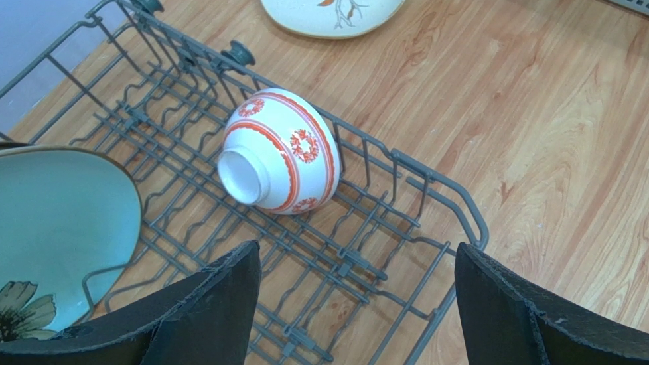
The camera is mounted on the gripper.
Estimate the real-world distance between the surface at column 85, row 175 and the surface at column 146, row 79. Give it in cm.

21.1

Estimate the real-world distance between the surface at column 288, row 287 and the surface at column 304, row 170. Give it in cm.

12.0

Estimate the real-world distance between the surface at column 430, row 221 and the surface at column 595, row 70. Give it in cm.

25.3

I want to know how far the surface at column 304, row 170 is from the camera. Give it in cm.

34.4

Which one is more in the foreground, the surface at column 288, row 287 or the surface at column 85, row 175?

surface at column 85, row 175

Which is closest to the camera between the surface at column 430, row 221 and the surface at column 146, row 79?

surface at column 430, row 221

Could you estimate how far the surface at column 595, row 70 is from the camera? Give it in cm.

44.7

